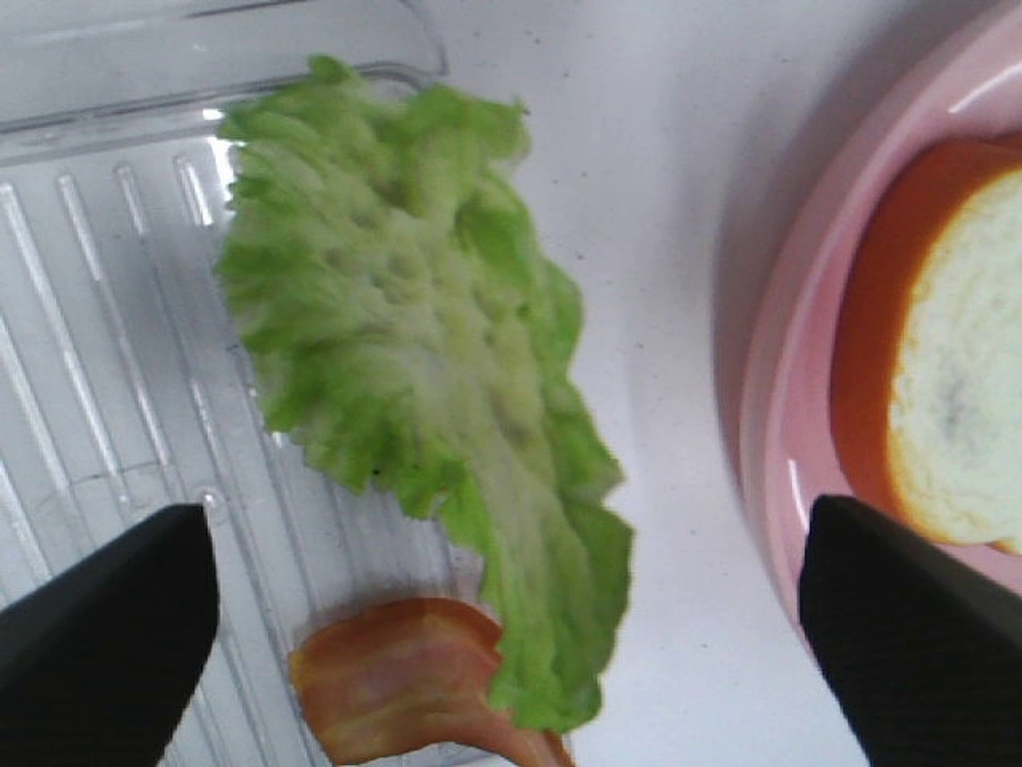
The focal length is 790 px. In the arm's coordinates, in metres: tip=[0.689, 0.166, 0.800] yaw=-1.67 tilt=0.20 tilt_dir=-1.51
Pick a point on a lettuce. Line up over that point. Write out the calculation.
Lettuce: pixel (423, 414)
Where the gripper would land: (507, 555)
Error right in the picture ≈ -0.007 m
Error up in the picture ≈ 0.003 m
Picture right, in the arm's axes = (cos(yaw), sin(yaw)) = (cos(-1.67), sin(-1.67)) = (-0.099, -0.995)
Picture up, in the arm's axes = (-sin(yaw), cos(yaw)) = (0.995, -0.099)
Move = error right * picture right + error up * picture up = -0.007 * (-0.099, -0.995) + 0.003 * (0.995, -0.099) = (0.004, 0.007) m
Target = tip + move = (0.689, 0.166) + (0.004, 0.007) = (0.693, 0.173) m
Distance to move = sqrt(0.004^2 + 0.007^2) = 0.008 m
Lined up to begin with (within 0.02 m)? 0.008 < 0.02, so yes
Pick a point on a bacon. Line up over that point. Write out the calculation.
Bacon: pixel (408, 695)
Where the gripper would land: (507, 555)
Error right in the picture ≈ -0.011 m
Error up in the picture ≈ -0.079 m
Picture right, in the arm's axes = (cos(yaw), sin(yaw)) = (cos(-1.67), sin(-1.67)) = (-0.099, -0.995)
Picture up, in the arm's axes = (-sin(yaw), cos(yaw)) = (0.995, -0.099)
Move = error right * picture right + error up * picture up = -0.011 * (-0.099, -0.995) + (-0.079) * (0.995, -0.099) = (-0.078, 0.019) m
Target = tip + move = (0.689, 0.166) + (-0.078, 0.019) = (0.611, 0.185) m
Distance to move = sqrt((-0.078)^2 + 0.019^2) = 0.080 m
Lined up to begin with (within 0.02 m)? 0.080 >= 0.02, so no
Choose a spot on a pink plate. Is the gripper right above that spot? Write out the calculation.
Pink plate: pixel (784, 464)
Where the gripper would land: (507, 555)
Error right in the picture ≈ 0.079 m
Error up in the picture ≈ -0.016 m (measured parallel to the ground, though from here the point appears above the landing spot)
Picture right, in the arm's axes = (cos(yaw), sin(yaw)) = (cos(-1.67), sin(-1.67)) = (-0.099, -0.995)
Picture up, in the arm's axes = (-sin(yaw), cos(yaw)) = (0.995, -0.099)
Move = error right * picture right + error up * picture up = 0.079 * (-0.099, -0.995) + (-0.016) * (0.995, -0.099) = (-0.024, -0.077) m
Target = tip + move = (0.689, 0.166) + (-0.024, -0.077) = (0.665, 0.089) m
Distance to move = sqrt((-0.024)^2 + (-0.077)^2) = 0.081 m
Lined up (within 0.02 m)? 0.081 >= 0.02, so no
